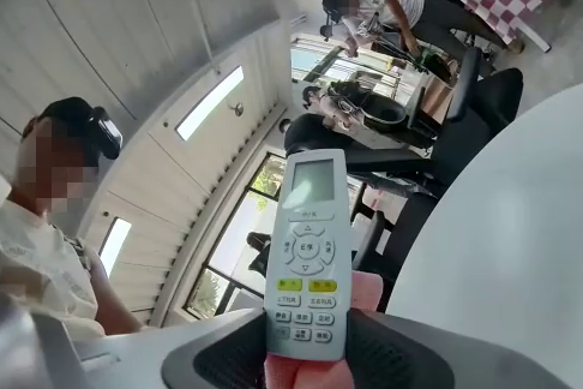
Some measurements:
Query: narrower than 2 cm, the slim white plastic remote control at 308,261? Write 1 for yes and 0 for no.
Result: 0
